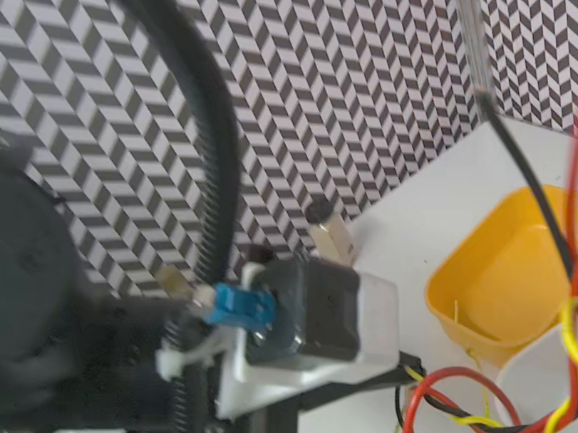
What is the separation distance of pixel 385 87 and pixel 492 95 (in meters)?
0.243

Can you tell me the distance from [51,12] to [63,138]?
0.142 meters

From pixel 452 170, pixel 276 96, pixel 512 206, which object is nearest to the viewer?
pixel 512 206

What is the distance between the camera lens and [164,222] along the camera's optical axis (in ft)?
2.594

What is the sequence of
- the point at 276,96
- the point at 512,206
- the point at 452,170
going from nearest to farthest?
the point at 512,206, the point at 276,96, the point at 452,170

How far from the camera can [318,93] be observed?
0.816 m

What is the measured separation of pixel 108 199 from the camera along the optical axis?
75.0 centimetres

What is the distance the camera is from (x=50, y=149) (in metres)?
0.702

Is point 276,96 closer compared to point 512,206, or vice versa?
point 512,206

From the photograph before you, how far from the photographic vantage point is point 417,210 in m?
0.843

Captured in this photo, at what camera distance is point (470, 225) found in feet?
2.459

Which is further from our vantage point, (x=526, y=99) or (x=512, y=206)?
(x=526, y=99)

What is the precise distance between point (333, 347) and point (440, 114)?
863 mm

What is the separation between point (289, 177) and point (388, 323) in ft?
2.261

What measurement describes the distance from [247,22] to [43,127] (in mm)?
299

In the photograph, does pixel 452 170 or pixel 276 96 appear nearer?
pixel 276 96

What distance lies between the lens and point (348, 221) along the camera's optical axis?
0.913 m

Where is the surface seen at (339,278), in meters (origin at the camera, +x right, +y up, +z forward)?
(0.018, -0.019, 0.155)

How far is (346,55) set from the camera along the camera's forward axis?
815 millimetres

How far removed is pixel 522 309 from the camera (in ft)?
1.877

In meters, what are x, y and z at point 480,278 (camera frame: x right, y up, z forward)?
(0.276, -0.084, 0.638)

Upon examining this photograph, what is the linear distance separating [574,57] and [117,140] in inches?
27.54

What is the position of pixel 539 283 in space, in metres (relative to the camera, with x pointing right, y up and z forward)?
(0.341, -0.086, 0.588)
